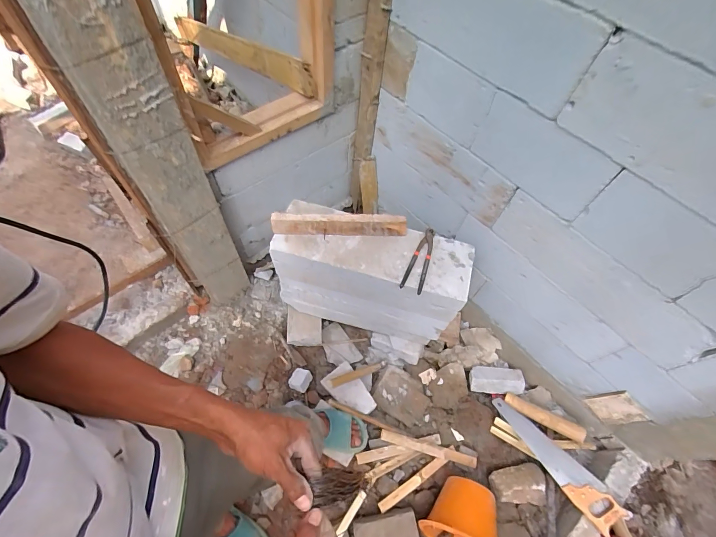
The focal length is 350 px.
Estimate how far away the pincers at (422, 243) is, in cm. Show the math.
Endpoints: (425, 231), (404, 287)
Actual size ≈ 17.3 cm
Apparent size = sqrt((425 - 404)^2 + (287 - 231)^2) = 60 px
Depth = focal length * actual size / apparent size = 350 * 17.3 / 60 = 100.9 cm
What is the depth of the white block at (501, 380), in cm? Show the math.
Endpoints: (469, 378), (525, 383)
Actual size ≈ 22.7 cm
Apparent size = sqrt((525 - 469)^2 + (383 - 378)^2) = 56 px
Depth = focal length * actual size / apparent size = 350 * 22.7 / 56 = 141.9 cm
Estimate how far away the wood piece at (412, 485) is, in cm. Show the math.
Endpoints: (379, 510), (444, 459)
Actual size ≈ 28.6 cm
Apparent size = sqrt((444 - 379)^2 + (510 - 459)^2) = 83 px
Depth = focal length * actual size / apparent size = 350 * 28.6 / 83 = 120.6 cm
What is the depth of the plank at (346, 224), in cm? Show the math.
Endpoints: (271, 223), (406, 225)
Actual size ≈ 40.2 cm
Apparent size = sqrt((406 - 271)^2 + (225 - 223)^2) = 135 px
Depth = focal length * actual size / apparent size = 350 * 40.2 / 135 = 104.2 cm
